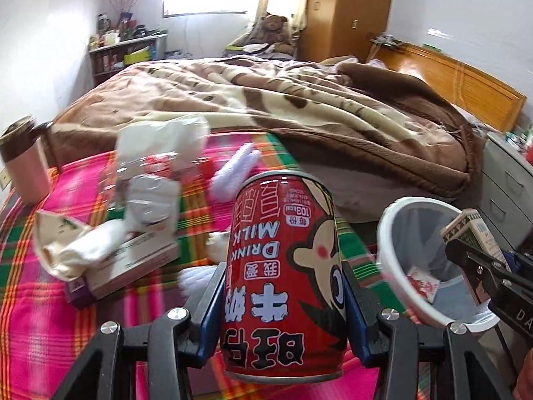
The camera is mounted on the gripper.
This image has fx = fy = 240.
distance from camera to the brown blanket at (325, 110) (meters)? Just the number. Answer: 0.685
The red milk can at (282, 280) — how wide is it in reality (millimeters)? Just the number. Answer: 46
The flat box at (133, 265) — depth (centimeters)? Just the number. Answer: 19.3
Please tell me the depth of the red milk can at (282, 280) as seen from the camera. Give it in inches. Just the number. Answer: 3.2
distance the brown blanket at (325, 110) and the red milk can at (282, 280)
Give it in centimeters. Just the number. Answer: 69.3
